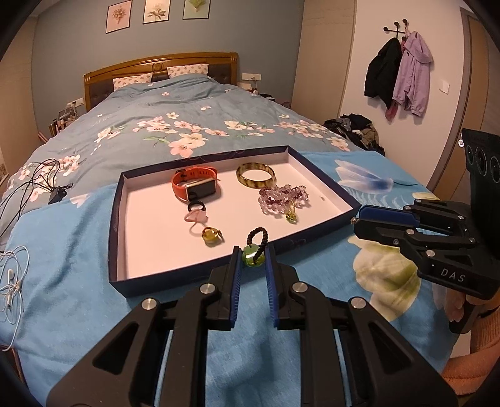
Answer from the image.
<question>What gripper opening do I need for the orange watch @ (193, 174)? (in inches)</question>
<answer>Roughly 2.4 in</answer>
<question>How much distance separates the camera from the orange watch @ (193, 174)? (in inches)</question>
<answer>Roughly 11.2 in</answer>
